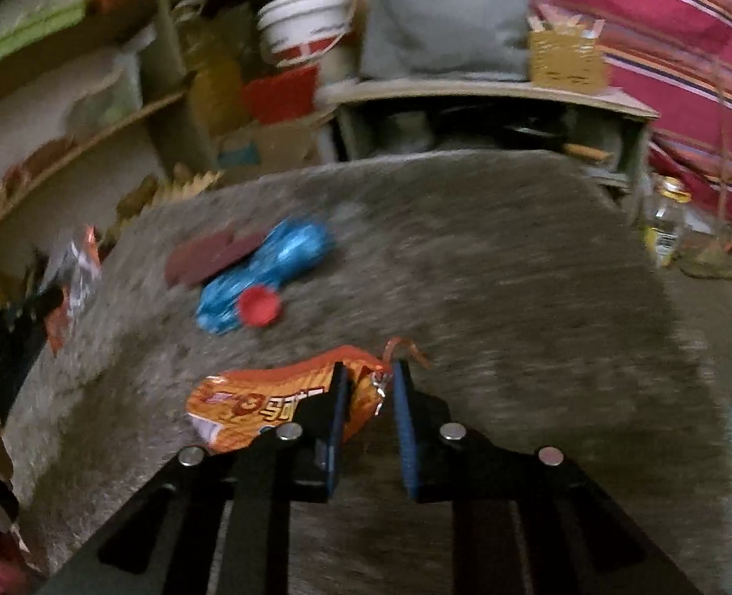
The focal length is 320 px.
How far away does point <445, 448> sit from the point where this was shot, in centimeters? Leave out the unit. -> 7.5
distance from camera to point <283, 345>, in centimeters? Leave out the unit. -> 21.9
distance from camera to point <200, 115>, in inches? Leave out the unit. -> 27.1
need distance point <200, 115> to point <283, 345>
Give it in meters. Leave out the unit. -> 0.801
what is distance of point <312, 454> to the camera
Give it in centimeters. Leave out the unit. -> 7.3
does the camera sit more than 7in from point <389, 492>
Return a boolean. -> False
